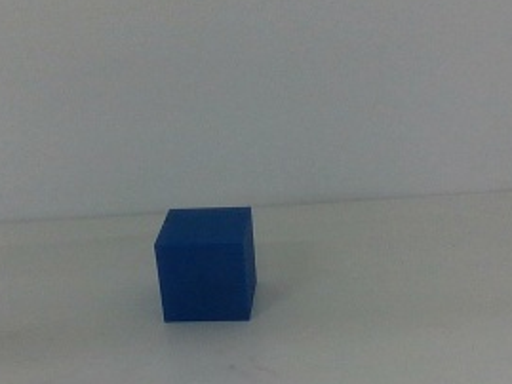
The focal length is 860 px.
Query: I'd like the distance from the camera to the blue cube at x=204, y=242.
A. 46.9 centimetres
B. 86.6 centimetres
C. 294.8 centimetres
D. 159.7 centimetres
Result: A
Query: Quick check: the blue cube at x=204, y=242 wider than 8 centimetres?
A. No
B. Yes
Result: A
